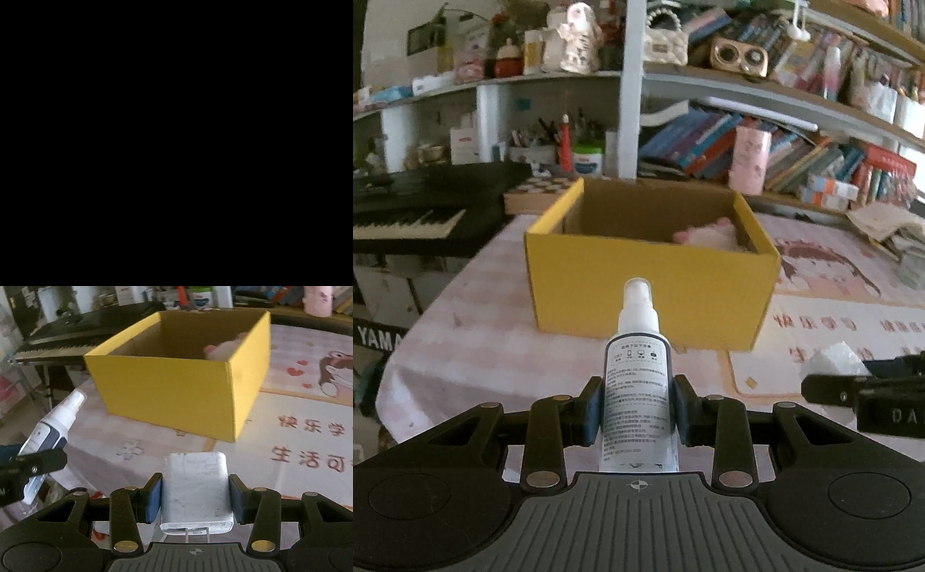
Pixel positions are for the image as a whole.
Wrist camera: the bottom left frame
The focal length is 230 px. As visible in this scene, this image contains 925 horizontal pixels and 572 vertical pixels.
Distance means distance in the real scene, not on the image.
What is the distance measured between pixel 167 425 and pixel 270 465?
0.505ft

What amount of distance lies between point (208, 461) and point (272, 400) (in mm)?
248

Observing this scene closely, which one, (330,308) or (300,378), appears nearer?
(300,378)

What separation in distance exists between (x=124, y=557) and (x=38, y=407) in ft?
4.332

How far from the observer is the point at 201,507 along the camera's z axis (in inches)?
4.51

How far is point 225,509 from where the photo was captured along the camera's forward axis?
0.113 meters

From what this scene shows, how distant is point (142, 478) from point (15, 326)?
2519mm

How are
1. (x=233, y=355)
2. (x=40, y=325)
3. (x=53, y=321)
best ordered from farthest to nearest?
(x=40, y=325), (x=53, y=321), (x=233, y=355)

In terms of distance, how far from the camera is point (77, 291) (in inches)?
37.85

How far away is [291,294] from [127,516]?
75.5cm

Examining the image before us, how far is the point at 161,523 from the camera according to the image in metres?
0.111

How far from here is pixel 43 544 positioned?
0.173 ft

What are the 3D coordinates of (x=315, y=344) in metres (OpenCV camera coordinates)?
(0.329, -0.204, 0.459)

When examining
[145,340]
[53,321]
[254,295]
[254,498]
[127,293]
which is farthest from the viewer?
[53,321]

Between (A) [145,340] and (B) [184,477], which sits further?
(A) [145,340]

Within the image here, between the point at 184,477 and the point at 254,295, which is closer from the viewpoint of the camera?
the point at 184,477

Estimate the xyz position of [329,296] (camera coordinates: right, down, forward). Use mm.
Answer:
(409, -363, 459)

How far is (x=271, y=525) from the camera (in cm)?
6.4

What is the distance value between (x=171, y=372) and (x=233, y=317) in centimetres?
20.2

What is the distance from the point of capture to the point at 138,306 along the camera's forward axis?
0.788 metres

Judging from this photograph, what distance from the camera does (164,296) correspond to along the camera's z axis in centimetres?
84.9

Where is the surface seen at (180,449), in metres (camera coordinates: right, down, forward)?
(0.005, 0.027, 0.304)

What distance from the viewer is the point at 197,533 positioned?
0.372ft
